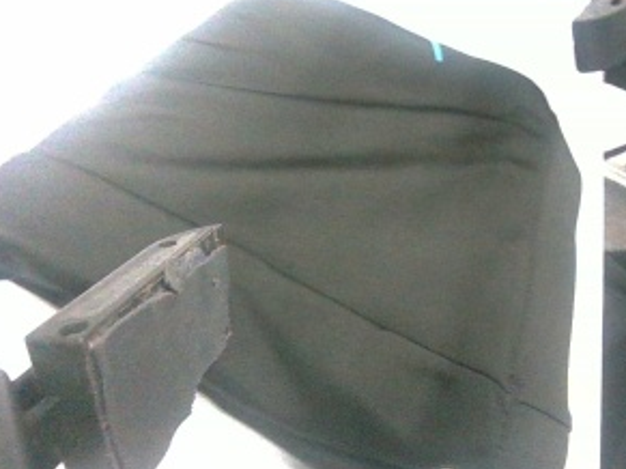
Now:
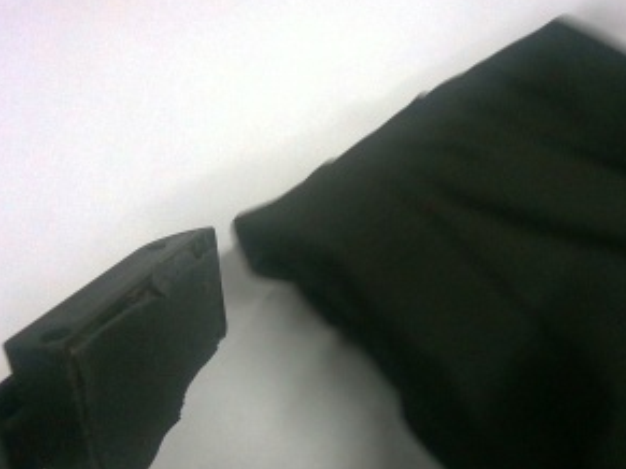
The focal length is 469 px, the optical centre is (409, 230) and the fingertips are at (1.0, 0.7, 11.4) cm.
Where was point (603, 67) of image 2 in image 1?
[314, 16]
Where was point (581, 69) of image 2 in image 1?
[288, 20]
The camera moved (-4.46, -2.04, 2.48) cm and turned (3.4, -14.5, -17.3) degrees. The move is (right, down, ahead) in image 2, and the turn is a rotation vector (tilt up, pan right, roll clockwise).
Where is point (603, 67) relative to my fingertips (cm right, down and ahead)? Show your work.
Match in image 1: (314, 16)
Lens distortion: small
Corrected for the turn = (314, 16) rotated by (-3.4, 14.5, 17.3) degrees = (495, 49)
Shift in x = 495 - 603 = -108 px
Pixels from centre = 495 - 409 = 86 px
Depth = (focal length * move right - pixels from centre * move ahead) / shift = (469 * (-4.46) - 86 * 2.48) / (-108) = (-2091.74 - 213.28) / (-108) = -2305.02 / (-108) = 21.3 cm
Right of the camera = (x - centre x) * depth / focal length = (603 - 409) * 21.3 / 469 = 8.8 cm
Down from the camera = (y - centre y) * depth / focal length = (67 - 230) * 21.3 / 469 = -7.4 cm
From the fingertips = (right, down, depth) - fingertips = (8.8, -7.4, 21.3) - (1.0, 0.7, 11.4) = (7.8, -8.1, 9.9) cm
Is that point where the fingertips would close? no
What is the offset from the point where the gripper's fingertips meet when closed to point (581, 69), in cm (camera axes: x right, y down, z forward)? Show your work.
Match in image 1: (288, 20)
Lens distortion: small
Corrected for the turn = (288, 20) rotated by (-3.4, 14.5, 17.3) degrees = (469, 47)
Shift in x = 469 - 581 = -112 px
Pixels from centre = 469 - 409 = 60 px
Depth = (focal length * move right - pixels from centre * move ahead) / shift = (469 * (-4.46) - 60 * 2.48) / (-112) = (-2091.74 - 148.8) / (-112) = -2240.54 / (-112) = 20.0 cm
Right of the camera = (x - centre x) * depth / focal length = (581 - 409) * 20.0 / 469 = 7.3 cm
Down from the camera = (y - centre y) * depth / focal length = (69 - 230) * 20.0 / 469 = -6.9 cm
From the fingertips = (right, down, depth) - fingertips = (7.3, -6.9, 20.0) - (1.0, 0.7, 11.4) = (6.3, -7.6, 8.6) cm
Is that point where the fingertips would close? no
